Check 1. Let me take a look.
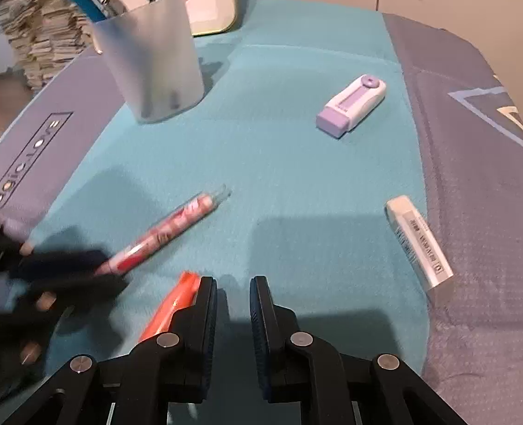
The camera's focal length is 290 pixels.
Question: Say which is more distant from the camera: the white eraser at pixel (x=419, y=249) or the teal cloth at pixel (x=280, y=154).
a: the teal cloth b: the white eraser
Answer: a

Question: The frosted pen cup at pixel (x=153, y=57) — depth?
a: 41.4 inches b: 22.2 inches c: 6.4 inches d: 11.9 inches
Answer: c

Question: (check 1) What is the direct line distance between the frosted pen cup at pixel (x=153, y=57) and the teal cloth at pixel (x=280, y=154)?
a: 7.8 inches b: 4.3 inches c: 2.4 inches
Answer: b

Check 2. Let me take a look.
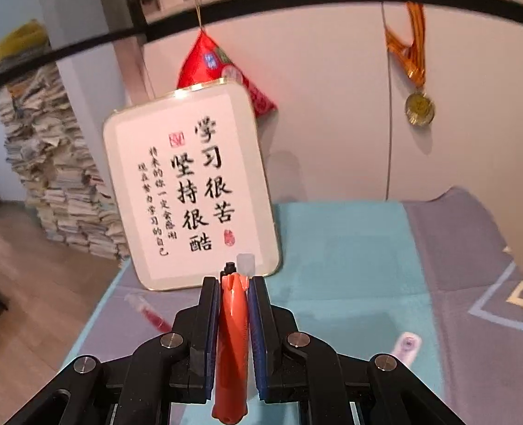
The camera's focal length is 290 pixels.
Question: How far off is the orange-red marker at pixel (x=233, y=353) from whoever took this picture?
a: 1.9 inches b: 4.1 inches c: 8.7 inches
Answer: b

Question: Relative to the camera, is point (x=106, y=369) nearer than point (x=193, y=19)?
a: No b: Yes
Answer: b

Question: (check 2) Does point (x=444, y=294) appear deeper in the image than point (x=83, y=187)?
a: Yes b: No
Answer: b

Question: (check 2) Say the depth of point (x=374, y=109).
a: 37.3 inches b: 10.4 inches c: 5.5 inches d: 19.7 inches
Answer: d

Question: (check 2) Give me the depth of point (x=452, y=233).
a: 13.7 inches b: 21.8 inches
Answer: a

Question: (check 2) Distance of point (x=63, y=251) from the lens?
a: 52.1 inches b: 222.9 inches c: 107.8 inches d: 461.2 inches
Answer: a

